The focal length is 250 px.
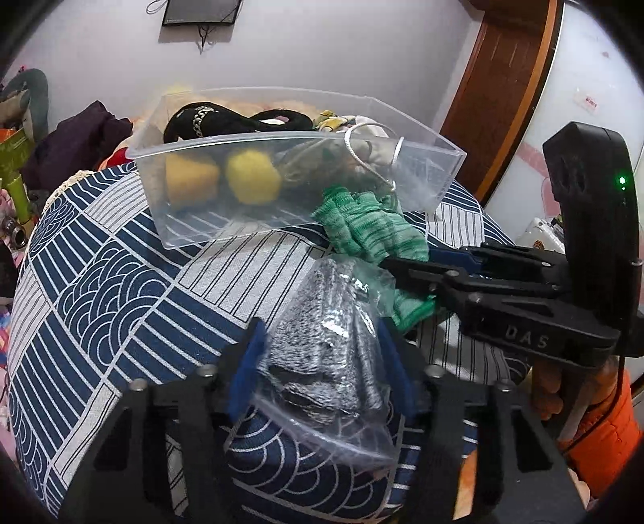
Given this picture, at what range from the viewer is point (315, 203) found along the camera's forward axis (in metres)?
0.169

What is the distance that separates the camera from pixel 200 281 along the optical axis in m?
0.134

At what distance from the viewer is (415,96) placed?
164.0cm

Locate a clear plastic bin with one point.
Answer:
(419, 145)

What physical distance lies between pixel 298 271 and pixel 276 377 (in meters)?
0.071

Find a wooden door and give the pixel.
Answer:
[503,81]

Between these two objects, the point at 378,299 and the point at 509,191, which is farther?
the point at 509,191

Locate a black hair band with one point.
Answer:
(201,119)

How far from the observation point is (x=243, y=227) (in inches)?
6.18

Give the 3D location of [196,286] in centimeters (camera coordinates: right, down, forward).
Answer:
(-7.4, 1.5, 13.1)

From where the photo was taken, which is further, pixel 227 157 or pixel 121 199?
pixel 121 199

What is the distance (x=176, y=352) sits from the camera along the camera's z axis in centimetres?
10.3

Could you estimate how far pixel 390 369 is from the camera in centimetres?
8.9

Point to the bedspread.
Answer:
[101, 282]

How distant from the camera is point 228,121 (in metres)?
0.140

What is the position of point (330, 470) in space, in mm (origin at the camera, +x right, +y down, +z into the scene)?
(3, 91, 79)

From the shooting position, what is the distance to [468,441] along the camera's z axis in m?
0.091

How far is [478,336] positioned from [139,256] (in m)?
0.193

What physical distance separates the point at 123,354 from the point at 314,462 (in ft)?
0.357

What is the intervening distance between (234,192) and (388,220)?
0.093m

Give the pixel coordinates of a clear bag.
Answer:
(326, 355)

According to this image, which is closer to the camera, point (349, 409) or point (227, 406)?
point (227, 406)
